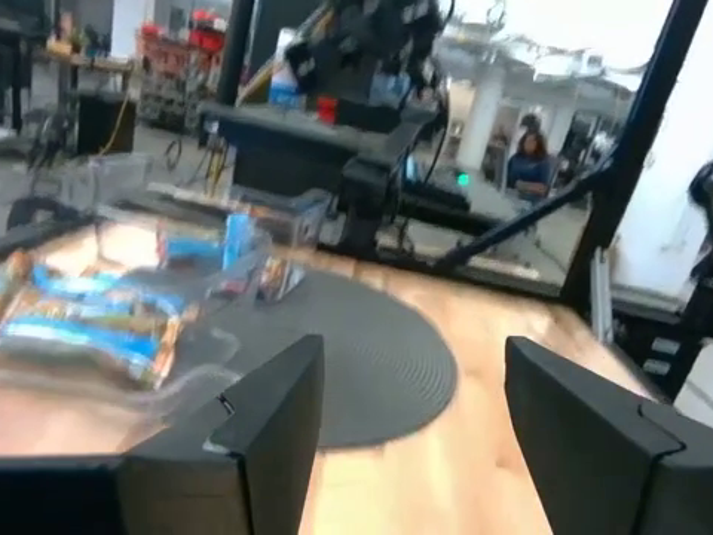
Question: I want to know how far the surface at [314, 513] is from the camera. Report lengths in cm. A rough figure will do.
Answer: 25 centimeters

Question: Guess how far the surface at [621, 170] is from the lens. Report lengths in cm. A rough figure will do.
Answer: 67 centimeters

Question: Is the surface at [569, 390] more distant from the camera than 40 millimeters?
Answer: yes

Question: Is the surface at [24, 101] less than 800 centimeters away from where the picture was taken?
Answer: yes

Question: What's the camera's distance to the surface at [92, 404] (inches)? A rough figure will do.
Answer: 11 inches

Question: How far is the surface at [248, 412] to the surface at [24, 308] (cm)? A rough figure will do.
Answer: 35 centimeters

